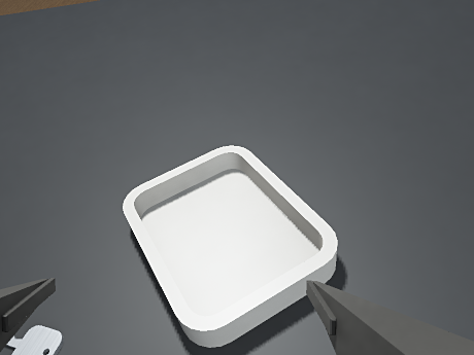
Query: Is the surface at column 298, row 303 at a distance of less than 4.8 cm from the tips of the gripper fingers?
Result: No
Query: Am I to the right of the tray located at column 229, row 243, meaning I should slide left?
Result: No
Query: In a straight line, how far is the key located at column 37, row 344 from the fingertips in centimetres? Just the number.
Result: 12.9
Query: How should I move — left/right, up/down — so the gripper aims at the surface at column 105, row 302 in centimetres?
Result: left by 5.7 / down by 4.3
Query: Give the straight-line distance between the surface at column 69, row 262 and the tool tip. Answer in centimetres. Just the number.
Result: 15.0
